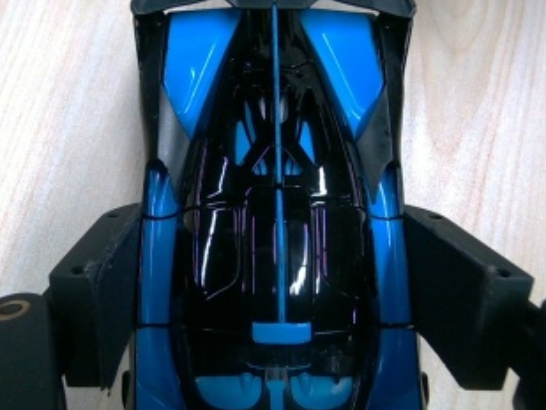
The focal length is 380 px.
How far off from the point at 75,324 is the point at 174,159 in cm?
3.7

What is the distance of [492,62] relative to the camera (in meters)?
0.133

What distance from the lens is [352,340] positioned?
7.6 cm

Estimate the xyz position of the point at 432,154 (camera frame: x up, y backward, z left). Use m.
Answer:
(0.016, -0.123, -0.049)

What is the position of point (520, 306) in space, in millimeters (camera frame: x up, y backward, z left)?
(-17, -67, -40)

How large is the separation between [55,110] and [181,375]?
0.089 metres

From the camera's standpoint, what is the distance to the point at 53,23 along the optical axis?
0.387 ft

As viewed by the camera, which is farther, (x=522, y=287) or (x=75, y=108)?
(x=75, y=108)

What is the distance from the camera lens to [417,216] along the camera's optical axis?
8.5 centimetres

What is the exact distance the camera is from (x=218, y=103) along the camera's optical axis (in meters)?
0.079

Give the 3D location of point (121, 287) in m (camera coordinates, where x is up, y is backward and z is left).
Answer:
(-0.015, -0.069, 0.028)

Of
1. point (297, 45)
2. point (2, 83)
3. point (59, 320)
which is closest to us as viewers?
point (59, 320)

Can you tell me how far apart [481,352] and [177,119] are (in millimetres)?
72

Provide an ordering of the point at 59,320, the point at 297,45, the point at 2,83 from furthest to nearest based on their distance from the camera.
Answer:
1. the point at 2,83
2. the point at 297,45
3. the point at 59,320

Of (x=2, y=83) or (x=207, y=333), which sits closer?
(x=207, y=333)

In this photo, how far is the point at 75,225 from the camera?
0.106 m

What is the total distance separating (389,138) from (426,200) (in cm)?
4.4

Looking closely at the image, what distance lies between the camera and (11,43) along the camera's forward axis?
4.53 inches

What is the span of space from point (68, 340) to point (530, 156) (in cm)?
13.7

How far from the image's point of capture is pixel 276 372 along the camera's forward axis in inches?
2.81

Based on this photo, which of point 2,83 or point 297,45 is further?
point 2,83

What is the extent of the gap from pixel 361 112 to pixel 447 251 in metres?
0.033

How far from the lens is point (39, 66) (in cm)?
11.5
